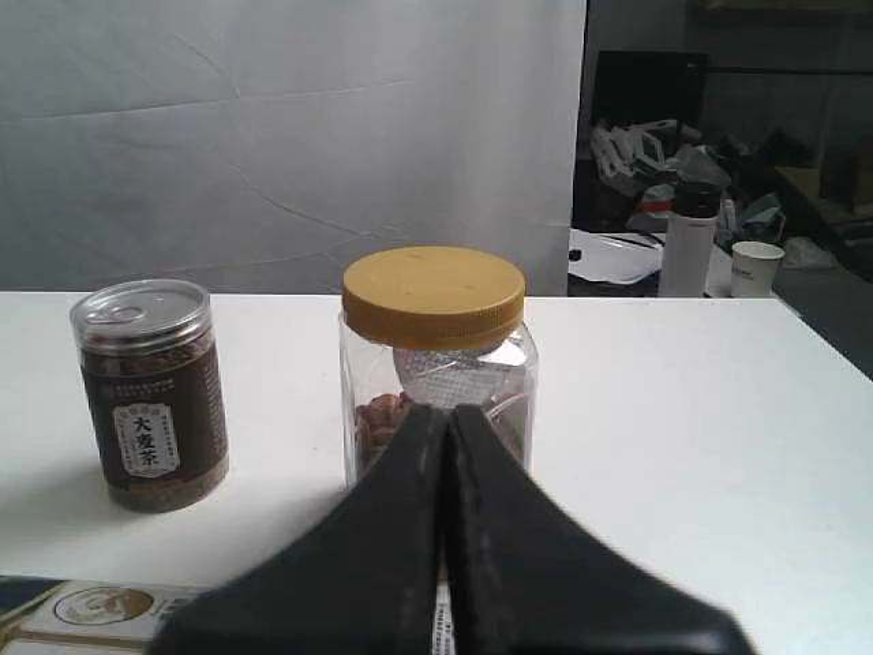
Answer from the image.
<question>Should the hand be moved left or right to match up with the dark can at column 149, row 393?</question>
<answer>left</answer>
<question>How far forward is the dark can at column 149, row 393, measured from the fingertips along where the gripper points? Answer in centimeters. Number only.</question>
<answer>24.6</answer>
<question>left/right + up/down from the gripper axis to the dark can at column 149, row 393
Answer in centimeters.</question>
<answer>left: 16.2, down: 11.1</answer>
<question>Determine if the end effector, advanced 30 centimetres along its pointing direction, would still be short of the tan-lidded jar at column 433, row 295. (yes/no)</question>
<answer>no</answer>
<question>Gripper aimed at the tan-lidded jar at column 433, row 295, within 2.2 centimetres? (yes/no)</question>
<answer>no</answer>
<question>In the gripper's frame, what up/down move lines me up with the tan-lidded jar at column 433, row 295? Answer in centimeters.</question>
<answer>down: 3.8</answer>
